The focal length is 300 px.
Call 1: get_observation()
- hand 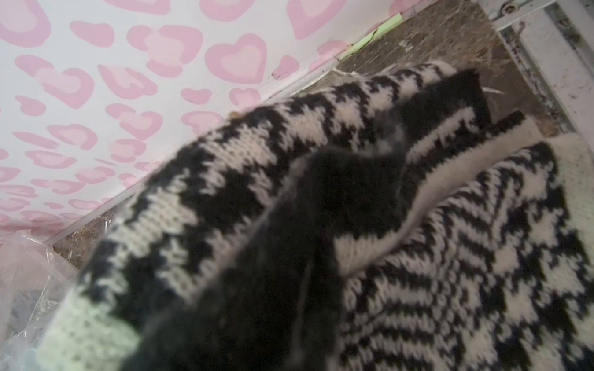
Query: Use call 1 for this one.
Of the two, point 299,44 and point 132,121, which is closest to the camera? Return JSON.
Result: {"value": "point 299,44"}
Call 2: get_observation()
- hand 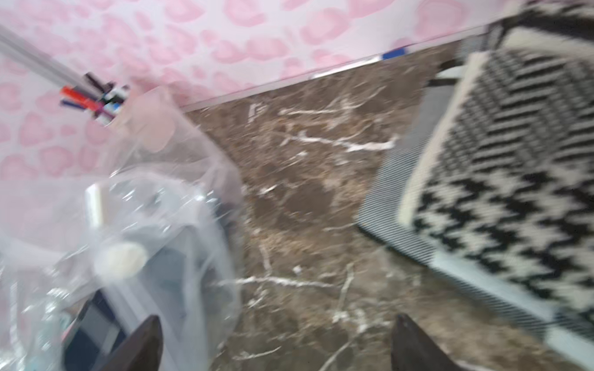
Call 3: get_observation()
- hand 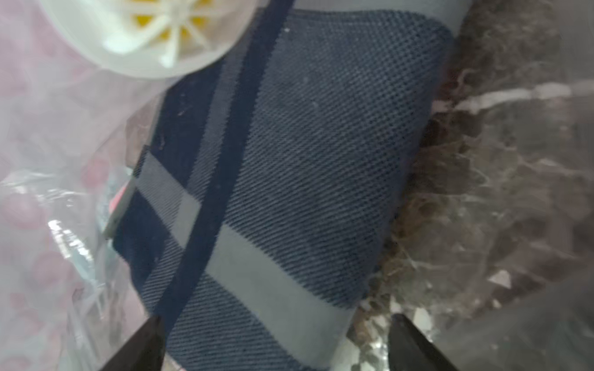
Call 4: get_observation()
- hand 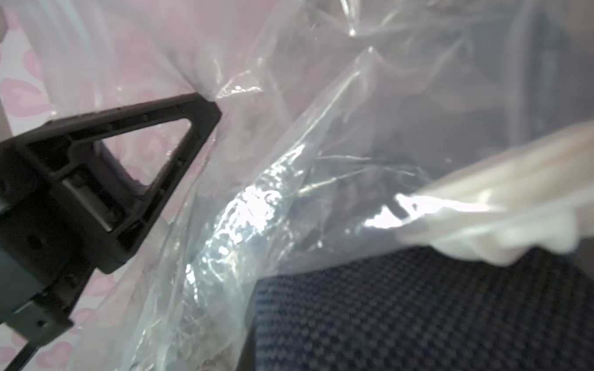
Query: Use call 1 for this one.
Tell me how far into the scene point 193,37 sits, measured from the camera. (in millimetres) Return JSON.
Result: {"value_mm": 288}
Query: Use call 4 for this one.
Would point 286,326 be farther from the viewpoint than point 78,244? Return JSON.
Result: {"value": false}
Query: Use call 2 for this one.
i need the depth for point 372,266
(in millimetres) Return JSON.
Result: {"value_mm": 309}
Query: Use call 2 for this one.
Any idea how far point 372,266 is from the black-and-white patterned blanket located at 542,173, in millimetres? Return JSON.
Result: {"value_mm": 157}
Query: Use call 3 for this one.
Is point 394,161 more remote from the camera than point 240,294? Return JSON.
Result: {"value": false}
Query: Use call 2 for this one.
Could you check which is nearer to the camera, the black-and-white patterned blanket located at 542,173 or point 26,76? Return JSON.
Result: {"value": "black-and-white patterned blanket located at 542,173"}
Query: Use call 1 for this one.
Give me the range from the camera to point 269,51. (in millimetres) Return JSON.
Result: {"value_mm": 321}
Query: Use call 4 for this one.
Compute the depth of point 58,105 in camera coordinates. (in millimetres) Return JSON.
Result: {"value_mm": 437}
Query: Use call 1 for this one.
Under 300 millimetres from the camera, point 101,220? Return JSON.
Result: {"value": false}
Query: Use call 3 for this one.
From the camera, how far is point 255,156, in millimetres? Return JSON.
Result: {"value_mm": 151}
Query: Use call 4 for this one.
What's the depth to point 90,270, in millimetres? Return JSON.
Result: {"value_mm": 126}
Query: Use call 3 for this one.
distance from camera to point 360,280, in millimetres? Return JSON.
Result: {"value_mm": 135}
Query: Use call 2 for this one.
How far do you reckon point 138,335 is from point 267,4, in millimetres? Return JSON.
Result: {"value_mm": 411}
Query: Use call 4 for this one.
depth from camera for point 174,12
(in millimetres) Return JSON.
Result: {"value_mm": 472}
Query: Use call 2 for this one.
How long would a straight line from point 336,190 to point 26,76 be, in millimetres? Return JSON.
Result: {"value_mm": 762}
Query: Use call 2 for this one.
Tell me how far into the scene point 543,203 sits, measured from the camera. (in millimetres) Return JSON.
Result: {"value_mm": 201}
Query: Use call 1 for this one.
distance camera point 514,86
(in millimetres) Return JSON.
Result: {"value_mm": 225}
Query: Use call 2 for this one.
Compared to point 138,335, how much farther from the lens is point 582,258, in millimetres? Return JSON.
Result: {"value_mm": 104}
